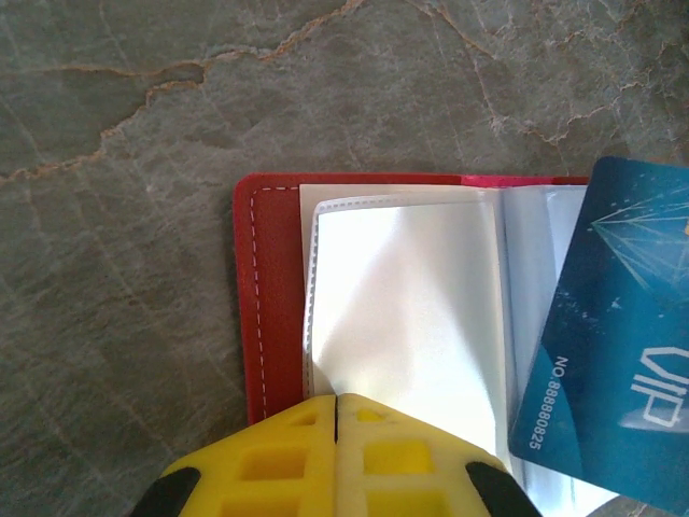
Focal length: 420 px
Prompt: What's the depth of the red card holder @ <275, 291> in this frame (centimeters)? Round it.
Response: Roughly 9cm.

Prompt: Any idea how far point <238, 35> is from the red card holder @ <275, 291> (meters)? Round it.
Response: Best guess: 0.06m.

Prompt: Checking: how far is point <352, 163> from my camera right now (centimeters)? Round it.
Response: I'd estimate 10cm.

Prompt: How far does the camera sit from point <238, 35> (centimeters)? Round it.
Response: 9cm.

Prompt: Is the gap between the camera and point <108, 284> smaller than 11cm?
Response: Yes.

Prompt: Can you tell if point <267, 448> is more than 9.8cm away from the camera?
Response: No.

